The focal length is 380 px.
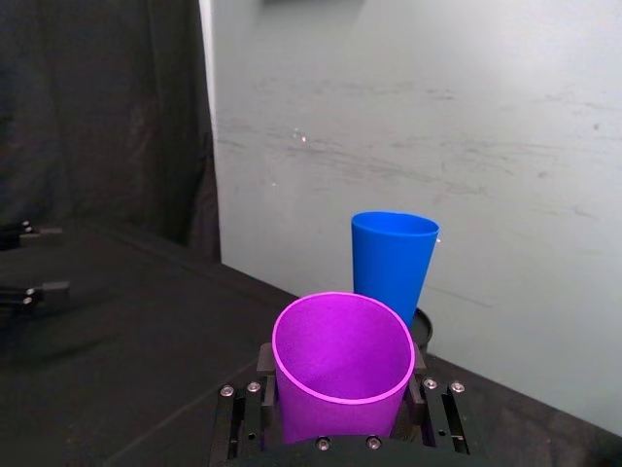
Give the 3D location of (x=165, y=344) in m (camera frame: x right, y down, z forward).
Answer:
(-0.156, 0.119, 0.411)

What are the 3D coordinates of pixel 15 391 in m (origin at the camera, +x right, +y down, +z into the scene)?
(-0.261, 0.139, 0.336)

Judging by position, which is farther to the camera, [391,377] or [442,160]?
[442,160]

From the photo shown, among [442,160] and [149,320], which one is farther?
[442,160]

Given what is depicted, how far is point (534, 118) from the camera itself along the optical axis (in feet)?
1.764

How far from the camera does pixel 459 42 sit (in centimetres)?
57.8

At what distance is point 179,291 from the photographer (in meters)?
0.528

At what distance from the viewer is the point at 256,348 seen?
414 millimetres

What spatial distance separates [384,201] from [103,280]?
488mm

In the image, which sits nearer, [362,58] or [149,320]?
[149,320]

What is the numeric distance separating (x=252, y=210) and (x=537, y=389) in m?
0.705

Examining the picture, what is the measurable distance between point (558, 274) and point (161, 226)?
2.734ft

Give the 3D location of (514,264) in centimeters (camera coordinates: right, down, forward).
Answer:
(32.1, 4.7, 59.9)

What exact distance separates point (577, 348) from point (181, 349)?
565 millimetres

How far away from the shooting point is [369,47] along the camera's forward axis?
674 mm

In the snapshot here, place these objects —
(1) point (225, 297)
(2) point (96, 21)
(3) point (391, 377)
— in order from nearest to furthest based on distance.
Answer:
(3) point (391, 377) < (1) point (225, 297) < (2) point (96, 21)

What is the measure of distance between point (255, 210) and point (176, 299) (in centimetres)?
48.6

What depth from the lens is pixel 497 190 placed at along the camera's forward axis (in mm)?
591

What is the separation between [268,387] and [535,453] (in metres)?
0.282

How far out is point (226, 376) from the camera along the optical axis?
0.369m

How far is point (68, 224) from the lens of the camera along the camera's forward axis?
2.475 ft

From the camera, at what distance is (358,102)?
713 mm

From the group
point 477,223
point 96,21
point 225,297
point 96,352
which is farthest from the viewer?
point 96,21
